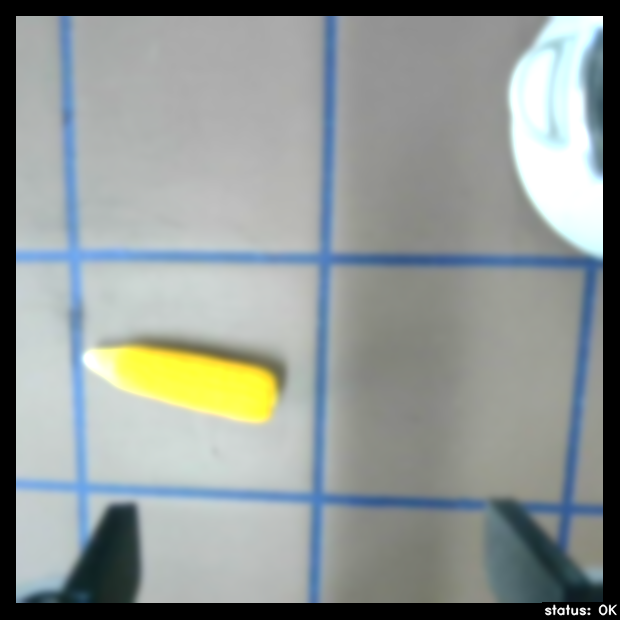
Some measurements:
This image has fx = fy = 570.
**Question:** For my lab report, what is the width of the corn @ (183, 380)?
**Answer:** ~4.8 cm

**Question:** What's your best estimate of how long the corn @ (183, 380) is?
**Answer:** ~18.5 cm

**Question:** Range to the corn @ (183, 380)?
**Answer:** ~50.7 cm

